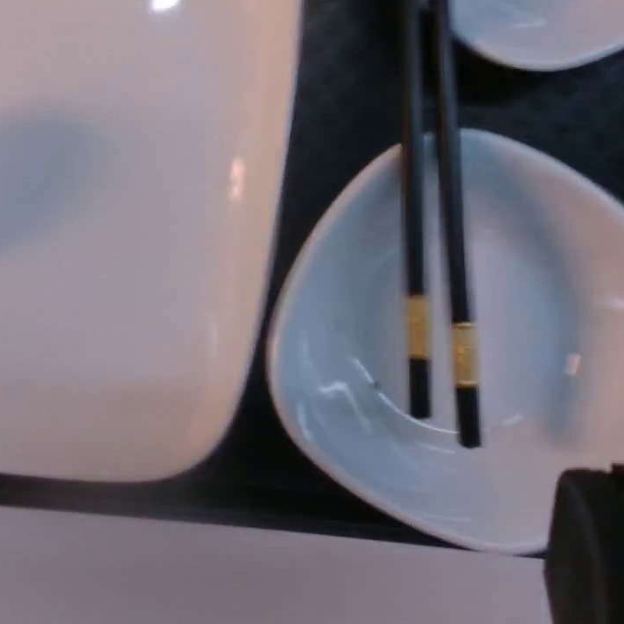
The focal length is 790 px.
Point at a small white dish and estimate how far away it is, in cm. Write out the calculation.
Position in the image: (585, 294)
Edges: (374, 504), (583, 177)
Size in pixels = √((583 − 374)² + (504 − 177)²) = 388 px
Physical size ≈ 12.7 cm
Depth = focal length × physical size / size in pixels = 790 × 12.7 / 388 = 25.9 cm
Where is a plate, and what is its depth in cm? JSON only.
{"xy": [36, 351], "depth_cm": 27.7}
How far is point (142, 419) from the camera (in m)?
0.28
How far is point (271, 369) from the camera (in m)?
0.26
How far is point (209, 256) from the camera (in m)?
0.27
